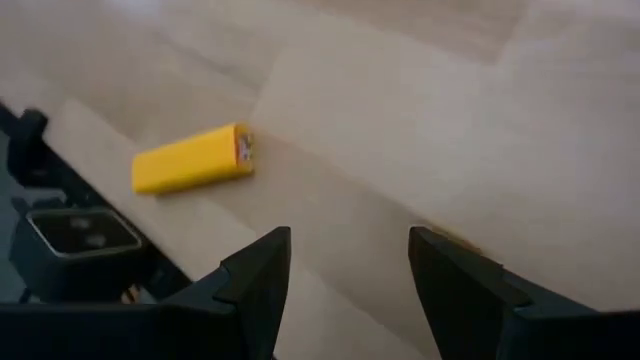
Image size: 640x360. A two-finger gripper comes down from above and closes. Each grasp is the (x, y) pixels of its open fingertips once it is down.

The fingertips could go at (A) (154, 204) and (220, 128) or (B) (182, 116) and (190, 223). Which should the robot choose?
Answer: B

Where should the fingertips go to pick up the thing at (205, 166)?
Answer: [[192, 126], [198, 206]]

